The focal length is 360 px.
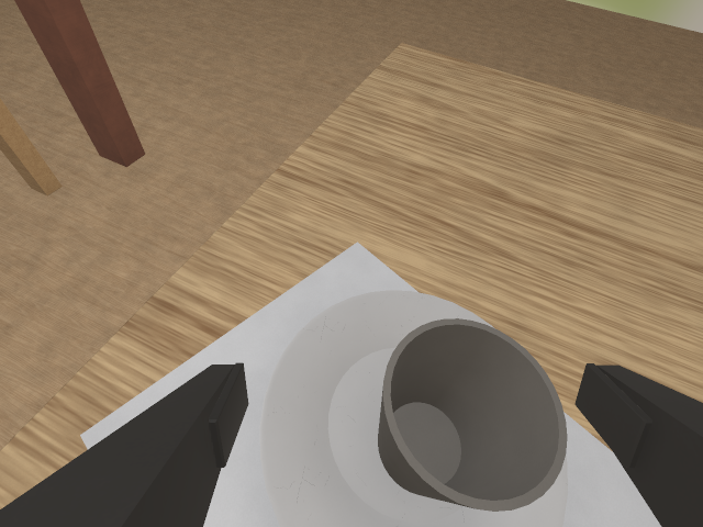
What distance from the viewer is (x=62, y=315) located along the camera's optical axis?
101.4 centimetres

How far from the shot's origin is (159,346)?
229 mm

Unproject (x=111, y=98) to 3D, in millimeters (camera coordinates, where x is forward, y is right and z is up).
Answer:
(1244, -837, 576)

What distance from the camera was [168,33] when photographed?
85.24 inches

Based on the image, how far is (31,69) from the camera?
1.776 m

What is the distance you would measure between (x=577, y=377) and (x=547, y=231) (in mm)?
140

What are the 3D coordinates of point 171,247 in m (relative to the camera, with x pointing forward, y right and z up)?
(1.195, -0.602, 0.053)

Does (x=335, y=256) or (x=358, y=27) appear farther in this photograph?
(x=358, y=27)

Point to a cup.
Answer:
(470,417)

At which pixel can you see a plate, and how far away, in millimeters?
[341, 425], 207 millimeters

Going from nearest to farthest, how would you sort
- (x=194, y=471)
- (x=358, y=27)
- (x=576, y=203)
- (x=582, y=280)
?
(x=194, y=471)
(x=582, y=280)
(x=576, y=203)
(x=358, y=27)

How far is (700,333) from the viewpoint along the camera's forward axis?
276 millimetres

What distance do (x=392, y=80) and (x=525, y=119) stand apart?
179 millimetres

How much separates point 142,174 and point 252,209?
4.412 ft

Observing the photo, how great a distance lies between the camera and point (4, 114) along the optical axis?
107.4cm

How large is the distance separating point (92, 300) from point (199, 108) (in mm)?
1079

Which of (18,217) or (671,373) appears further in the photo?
(18,217)

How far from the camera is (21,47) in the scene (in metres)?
1.897

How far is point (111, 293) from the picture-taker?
1.071 metres
